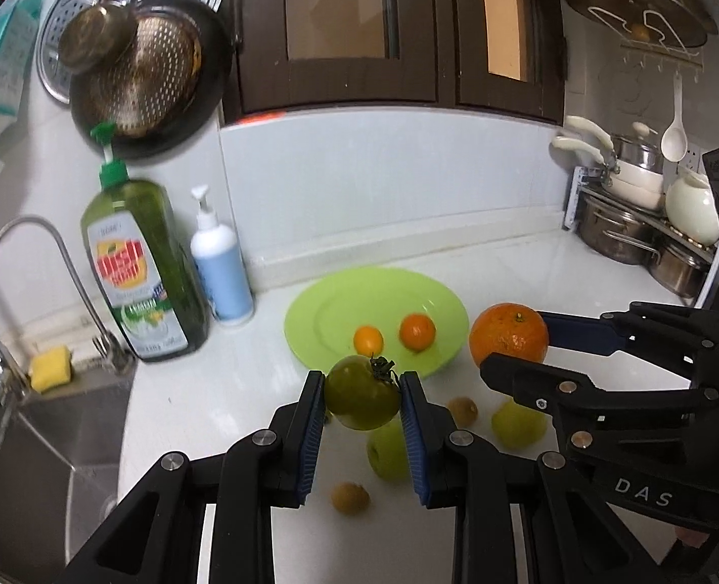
Which object, the spot at <526, 115> or the spot at <420, 166>, has more distance to the camera?
the spot at <526, 115>
i need the depth for the spot at <298, 348>
33.0 cm
Let me know the depth of the spot at <588, 261>.
51.5 cm
the depth at the spot at <305, 112>?
39.1 cm
i need the depth for the spot at <367, 92>
43.6 cm
What's the range from the camera to the spot at <122, 465>?
21.0 cm
Determine the distance from the spot at <298, 348> to the spot at <588, 261>.
58.6 cm
